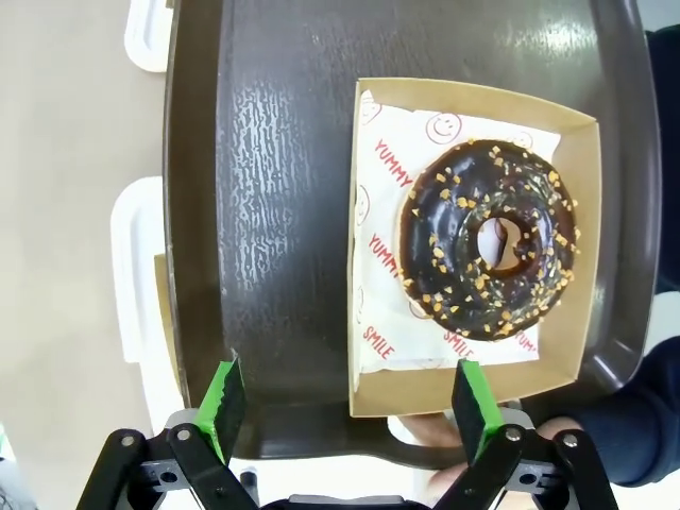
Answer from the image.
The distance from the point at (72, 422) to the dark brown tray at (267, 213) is 41 centimeters.
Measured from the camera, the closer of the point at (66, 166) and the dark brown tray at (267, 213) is the dark brown tray at (267, 213).
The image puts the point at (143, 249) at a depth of 34 centimeters.
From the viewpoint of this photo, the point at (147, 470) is 8 centimeters away.
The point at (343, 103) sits 17 centimeters from the camera.
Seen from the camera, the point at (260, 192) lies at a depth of 18 centimeters.
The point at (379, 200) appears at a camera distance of 17 centimeters.
